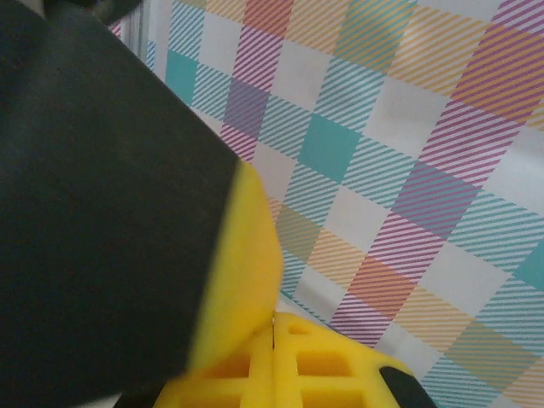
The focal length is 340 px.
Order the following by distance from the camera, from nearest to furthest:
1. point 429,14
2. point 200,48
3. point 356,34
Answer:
1. point 429,14
2. point 356,34
3. point 200,48

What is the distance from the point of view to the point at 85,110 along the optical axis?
4.6cm

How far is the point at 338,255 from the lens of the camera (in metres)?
0.589

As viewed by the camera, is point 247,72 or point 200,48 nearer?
point 247,72

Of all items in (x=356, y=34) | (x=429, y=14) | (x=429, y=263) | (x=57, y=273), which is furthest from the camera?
(x=429, y=263)

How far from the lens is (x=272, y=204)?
0.640 metres

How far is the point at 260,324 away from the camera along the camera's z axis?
80mm

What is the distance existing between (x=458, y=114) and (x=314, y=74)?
212 mm

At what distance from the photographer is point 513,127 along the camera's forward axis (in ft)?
1.321

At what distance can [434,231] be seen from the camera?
488 mm

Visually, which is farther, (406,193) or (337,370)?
(406,193)

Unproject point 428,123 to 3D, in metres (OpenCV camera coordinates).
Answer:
(0.210, -0.109, 0.452)

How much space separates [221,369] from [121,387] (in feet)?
0.093

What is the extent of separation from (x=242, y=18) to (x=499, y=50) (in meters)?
0.382

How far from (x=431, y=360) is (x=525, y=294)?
18.5 cm

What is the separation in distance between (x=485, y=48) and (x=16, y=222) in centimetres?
49.1

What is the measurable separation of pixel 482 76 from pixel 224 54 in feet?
1.343

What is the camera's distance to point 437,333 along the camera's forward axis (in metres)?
0.528

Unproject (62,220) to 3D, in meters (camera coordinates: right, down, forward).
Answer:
(-0.027, 0.002, 0.043)

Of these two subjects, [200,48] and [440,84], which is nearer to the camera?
[440,84]

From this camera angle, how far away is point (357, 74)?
1.589 feet

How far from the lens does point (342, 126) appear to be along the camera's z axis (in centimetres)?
51.9

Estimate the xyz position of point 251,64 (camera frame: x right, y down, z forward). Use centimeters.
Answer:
(-3.5, -24.1, 57.7)
